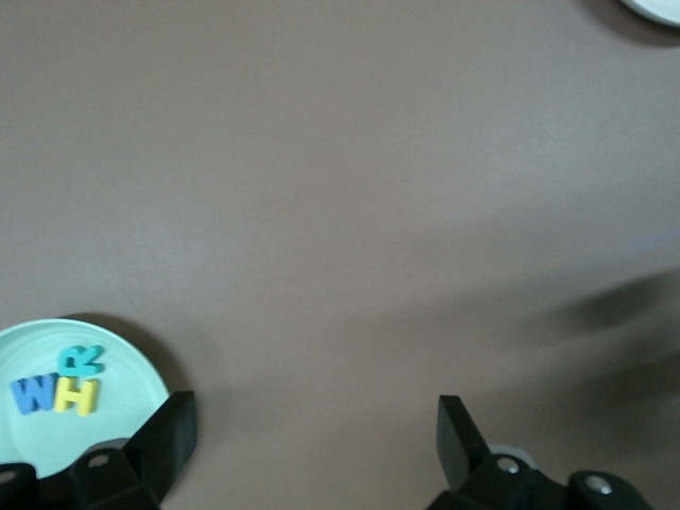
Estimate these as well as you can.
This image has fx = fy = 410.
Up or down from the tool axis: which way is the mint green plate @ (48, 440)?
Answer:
down
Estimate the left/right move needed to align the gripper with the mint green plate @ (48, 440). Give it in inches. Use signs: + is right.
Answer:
-10.2
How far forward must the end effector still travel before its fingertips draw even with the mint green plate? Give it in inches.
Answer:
7.8
